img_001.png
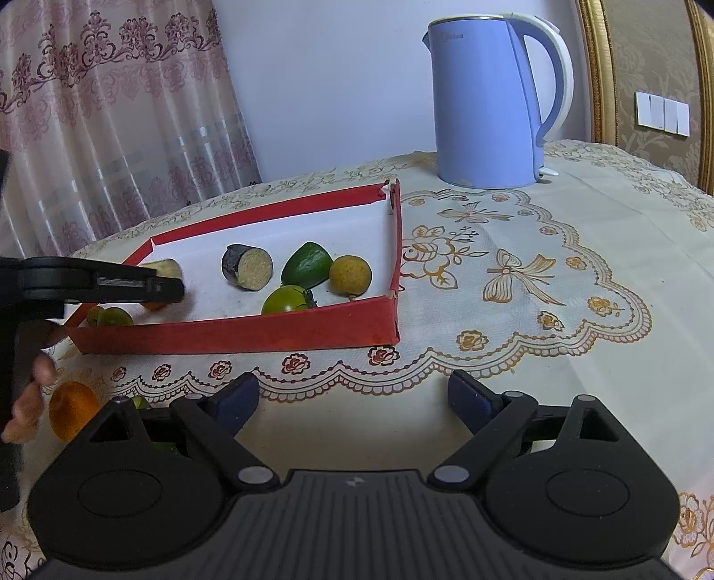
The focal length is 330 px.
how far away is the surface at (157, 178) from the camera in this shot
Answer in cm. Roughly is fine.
I'd estimate 90 centimetres.
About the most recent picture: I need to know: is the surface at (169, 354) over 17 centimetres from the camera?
yes
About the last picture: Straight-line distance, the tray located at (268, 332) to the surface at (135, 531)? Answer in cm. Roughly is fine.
Somewhere around 16 centimetres.
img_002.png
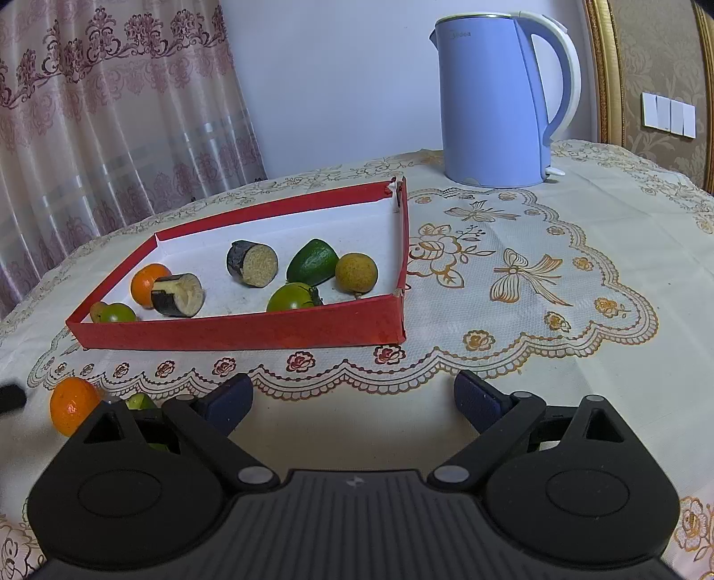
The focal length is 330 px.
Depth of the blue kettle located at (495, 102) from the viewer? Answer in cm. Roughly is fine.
31 centimetres.
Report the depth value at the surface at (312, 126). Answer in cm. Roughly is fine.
Maybe 107 centimetres.
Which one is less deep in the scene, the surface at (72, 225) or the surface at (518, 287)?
The surface at (518, 287).
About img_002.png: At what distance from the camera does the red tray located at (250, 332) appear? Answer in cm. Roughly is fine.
It's 19 centimetres away.
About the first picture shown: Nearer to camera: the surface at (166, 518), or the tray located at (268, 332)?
The surface at (166, 518) is closest.
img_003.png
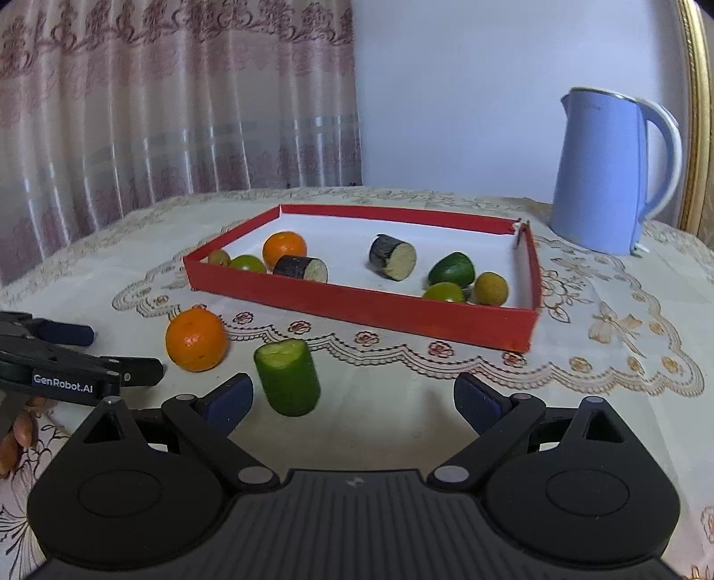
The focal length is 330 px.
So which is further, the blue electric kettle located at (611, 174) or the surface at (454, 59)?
The surface at (454, 59), by depth.
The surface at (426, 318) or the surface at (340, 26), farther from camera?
The farther one is the surface at (340, 26).
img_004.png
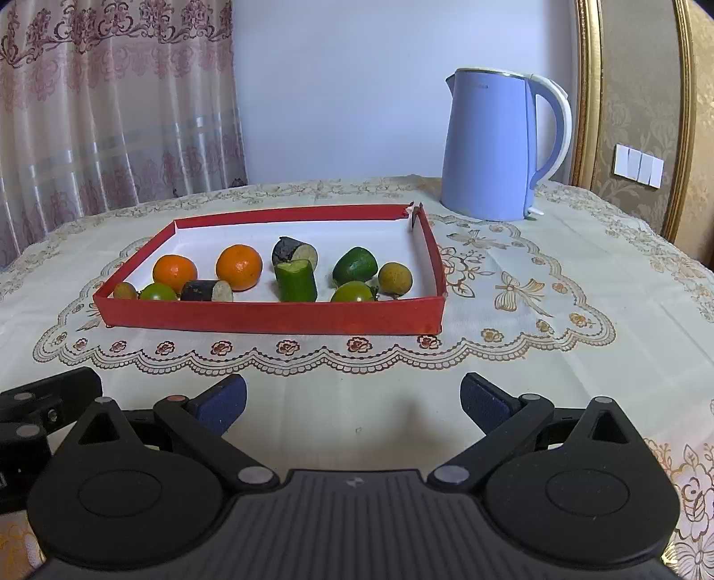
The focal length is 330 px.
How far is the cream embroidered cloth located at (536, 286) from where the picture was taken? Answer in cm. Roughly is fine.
Roughly 30 centimetres.
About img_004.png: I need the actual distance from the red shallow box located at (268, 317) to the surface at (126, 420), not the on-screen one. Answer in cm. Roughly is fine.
That's roughly 17 centimetres.
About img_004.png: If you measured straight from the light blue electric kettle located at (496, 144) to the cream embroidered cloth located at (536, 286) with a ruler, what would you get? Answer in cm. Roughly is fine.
About 23 centimetres apart.
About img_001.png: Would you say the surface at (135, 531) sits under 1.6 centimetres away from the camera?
no
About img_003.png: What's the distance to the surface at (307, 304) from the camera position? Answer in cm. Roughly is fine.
Approximately 25 centimetres.
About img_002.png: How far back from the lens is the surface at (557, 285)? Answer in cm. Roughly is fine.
That's 20 centimetres.
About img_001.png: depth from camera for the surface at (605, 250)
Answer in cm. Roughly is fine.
The surface at (605, 250) sits about 22 centimetres away.
